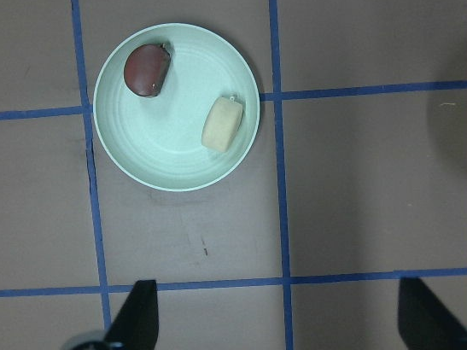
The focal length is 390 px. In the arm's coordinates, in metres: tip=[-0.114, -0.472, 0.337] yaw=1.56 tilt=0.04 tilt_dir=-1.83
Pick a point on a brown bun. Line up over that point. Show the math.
Brown bun: at (147, 70)
Spot straight below the gripper: (264, 165)
Offset right in the picture ≈ -0.133 m
Offset up in the picture ≈ 0.118 m
Picture right, in the arm's axes = (cos(yaw), sin(yaw)) = (cos(1.56), sin(1.56)) = (0.011, 1.000)
Picture up, in the arm's axes = (-sin(yaw), cos(yaw)) = (-1.000, 0.011)
Move = offset right × picture right + offset up × picture up = -0.133 × (0.011, 1.000) + 0.118 × (-1.000, 0.011) = (-0.119, -0.132) m
Goal = tip + move = (-0.114, -0.472) + (-0.119, -0.132) = (-0.233, -0.604) m
Distance to move = √((-0.119)² + (-0.132)²) = 0.178 m
Lined up to begin with (within 0.02 m)? 0.178 ≥ 0.02, so no
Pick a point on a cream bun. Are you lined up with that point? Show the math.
Cream bun: at (223, 123)
Spot straight below the gripper: (264, 165)
Offset right in the picture ≈ -0.047 m
Offset up in the picture ≈ 0.057 m
Picture right, in the arm's axes = (cos(yaw), sin(yaw)) = (cos(1.56), sin(1.56)) = (0.011, 1.000)
Picture up, in the arm's axes = (-sin(yaw), cos(yaw)) = (-1.000, 0.011)
Move = offset right × picture right + offset up × picture up = -0.047 × (0.011, 1.000) + 0.057 × (-1.000, 0.011) = (-0.058, -0.046) m
Goal = tip + move = (-0.114, -0.472) + (-0.058, -0.046) = (-0.172, -0.518) m
Distance to move = √((-0.058)² + (-0.046)²) = 0.074 m
Lined up (within 0.02 m)? 0.074 ≥ 0.02, so no
